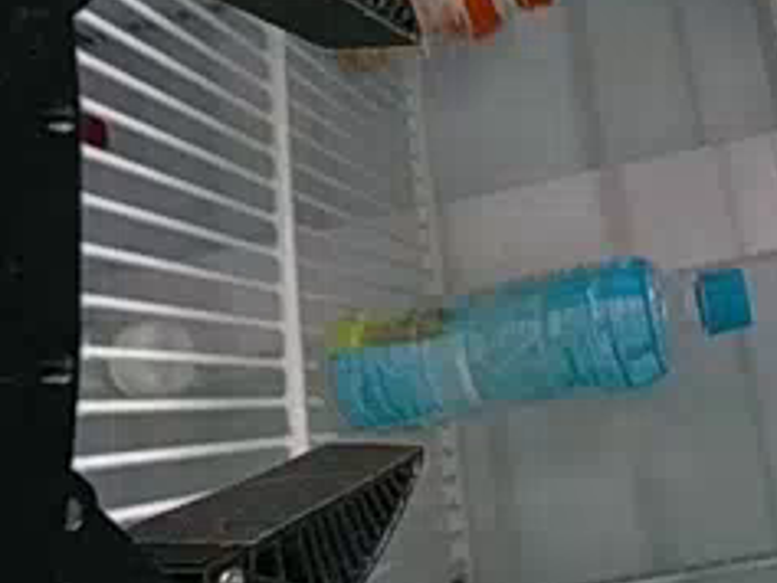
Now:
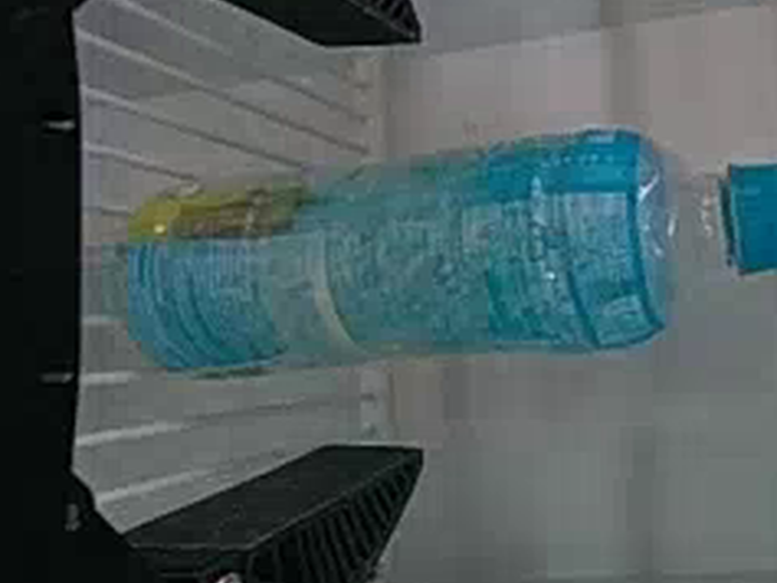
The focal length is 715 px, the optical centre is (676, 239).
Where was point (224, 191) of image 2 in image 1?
[391, 315]
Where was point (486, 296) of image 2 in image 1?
[565, 362]
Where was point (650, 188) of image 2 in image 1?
[655, 290]
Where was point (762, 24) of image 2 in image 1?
[707, 160]
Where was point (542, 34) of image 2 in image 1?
[551, 176]
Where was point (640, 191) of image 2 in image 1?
[650, 292]
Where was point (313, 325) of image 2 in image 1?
[458, 390]
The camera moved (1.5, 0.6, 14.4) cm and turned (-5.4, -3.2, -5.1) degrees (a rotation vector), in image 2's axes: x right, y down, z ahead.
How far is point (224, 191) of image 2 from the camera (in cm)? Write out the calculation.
Match in image 1: (391, 315)
Lens distortion: small
With the camera's turn undone = (391, 315) rotated by (5.4, 3.2, 5.1) degrees = (435, 223)
Shift in x = 435 − 224 = 211 px
Pixels from centre = 435 − 676 = -241 px
Depth = (focal length × move right − pixels from centre × move ahead) / shift = (715 × 1.5 − (-241) × 14.4) / 211 = (1072.5 − (-3470.4)) / 211 = 4542.9 / 211 = 21.5 cm
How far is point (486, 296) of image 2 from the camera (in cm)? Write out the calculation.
Match in image 1: (565, 362)
Lens distortion: small
With the camera's turn undone = (565, 362) rotated by (5.4, 3.2, 5.1) degrees = (599, 285)
Shift in x = 599 − 486 = 113 px
Pixels from centre = 599 − 676 = -77 px
Depth = (focal length × move right − pixels from centre × move ahead) / shift = (715 × 1.5 − (-77) × 14.4) / 113 = (1072.5 − (-1108.8)) / 113 = 2181.3 / 113 = 19.3 cm
